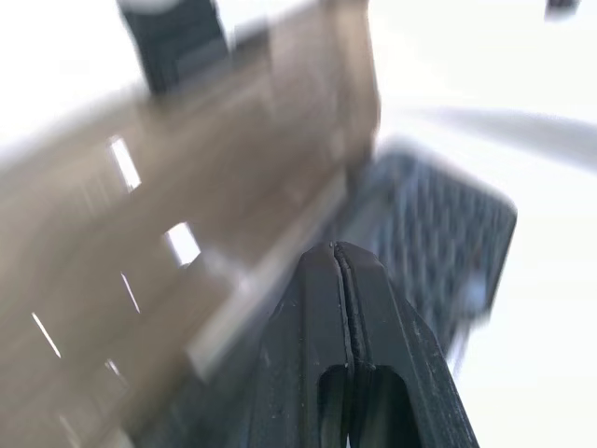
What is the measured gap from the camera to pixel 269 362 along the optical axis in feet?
0.20

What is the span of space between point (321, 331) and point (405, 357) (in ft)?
0.05

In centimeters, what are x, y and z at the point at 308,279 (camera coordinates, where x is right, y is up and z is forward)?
(0.2, -1.1, 7.3)

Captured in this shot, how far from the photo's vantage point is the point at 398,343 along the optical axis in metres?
0.06

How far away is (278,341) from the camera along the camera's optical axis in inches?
2.51

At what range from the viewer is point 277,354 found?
0.202 feet

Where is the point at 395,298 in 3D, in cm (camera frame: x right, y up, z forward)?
(1.9, -1.4, 7.0)

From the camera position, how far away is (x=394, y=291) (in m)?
0.07

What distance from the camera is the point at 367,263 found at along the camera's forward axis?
0.08 metres

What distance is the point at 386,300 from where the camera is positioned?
69mm

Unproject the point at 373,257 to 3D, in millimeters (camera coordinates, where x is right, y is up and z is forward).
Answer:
(17, -7, 82)

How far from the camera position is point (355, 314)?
0.214 feet

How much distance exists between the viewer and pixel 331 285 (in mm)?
71
